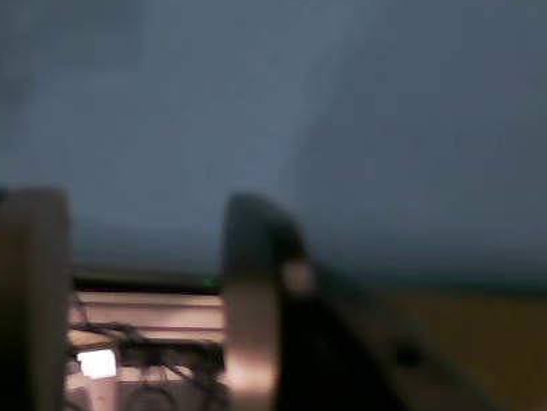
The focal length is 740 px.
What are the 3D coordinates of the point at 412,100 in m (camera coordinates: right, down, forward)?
(0.051, -0.040, 0.307)

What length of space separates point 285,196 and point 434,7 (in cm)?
9.5

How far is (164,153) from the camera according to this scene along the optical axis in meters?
0.27

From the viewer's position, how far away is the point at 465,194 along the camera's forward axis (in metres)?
0.32

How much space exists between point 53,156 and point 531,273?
7.93 inches

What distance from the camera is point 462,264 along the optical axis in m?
0.32

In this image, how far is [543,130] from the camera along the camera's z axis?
0.33 meters

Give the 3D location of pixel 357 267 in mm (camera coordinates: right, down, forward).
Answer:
(31, 25, 297)

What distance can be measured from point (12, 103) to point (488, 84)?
187 mm

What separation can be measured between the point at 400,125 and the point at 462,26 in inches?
1.83

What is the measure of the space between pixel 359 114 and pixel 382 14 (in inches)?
1.54

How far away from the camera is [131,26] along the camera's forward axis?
0.874 feet

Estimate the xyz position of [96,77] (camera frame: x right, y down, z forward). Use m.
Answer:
(-0.063, -0.045, 0.261)

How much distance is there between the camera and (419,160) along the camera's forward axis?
12.13 inches

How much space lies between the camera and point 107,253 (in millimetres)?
259

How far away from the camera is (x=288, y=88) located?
288mm

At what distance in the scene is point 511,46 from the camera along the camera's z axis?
0.32 meters
